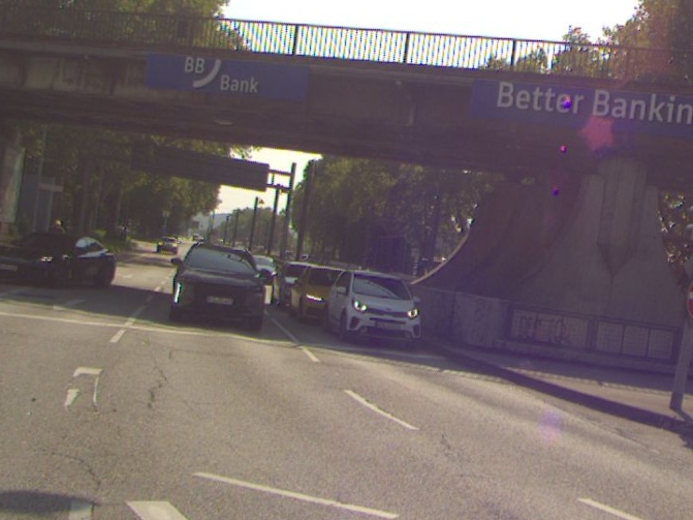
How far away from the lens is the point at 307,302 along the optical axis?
25.8 meters

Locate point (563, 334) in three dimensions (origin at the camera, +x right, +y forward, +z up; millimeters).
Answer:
(4454, 20460, -1456)

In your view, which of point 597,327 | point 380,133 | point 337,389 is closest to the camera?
point 337,389

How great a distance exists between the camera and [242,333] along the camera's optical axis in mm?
20971

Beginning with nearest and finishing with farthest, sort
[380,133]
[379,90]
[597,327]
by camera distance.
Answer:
1. [597,327]
2. [379,90]
3. [380,133]

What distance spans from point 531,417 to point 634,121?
40.6 ft

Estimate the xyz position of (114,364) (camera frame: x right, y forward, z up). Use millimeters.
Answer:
(-2800, 13398, -1260)

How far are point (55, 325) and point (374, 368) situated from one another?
530cm

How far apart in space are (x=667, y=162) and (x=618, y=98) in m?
3.30

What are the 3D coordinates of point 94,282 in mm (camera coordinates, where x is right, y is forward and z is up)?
(-7060, 31307, -648)

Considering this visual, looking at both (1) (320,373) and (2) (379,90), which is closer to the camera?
(1) (320,373)

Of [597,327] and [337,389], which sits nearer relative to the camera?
[337,389]

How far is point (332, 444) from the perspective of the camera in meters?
9.13

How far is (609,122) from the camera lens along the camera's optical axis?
23.4 meters

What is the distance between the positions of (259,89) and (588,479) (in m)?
20.5

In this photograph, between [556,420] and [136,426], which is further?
[556,420]

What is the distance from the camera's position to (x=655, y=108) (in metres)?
22.9

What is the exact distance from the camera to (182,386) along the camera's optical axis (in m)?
12.1

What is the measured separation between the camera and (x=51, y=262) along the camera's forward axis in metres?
29.0

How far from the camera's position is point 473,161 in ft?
106

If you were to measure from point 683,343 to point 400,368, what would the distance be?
6.70 m

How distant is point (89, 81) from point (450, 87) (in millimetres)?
11772

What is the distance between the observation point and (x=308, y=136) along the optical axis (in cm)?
3299
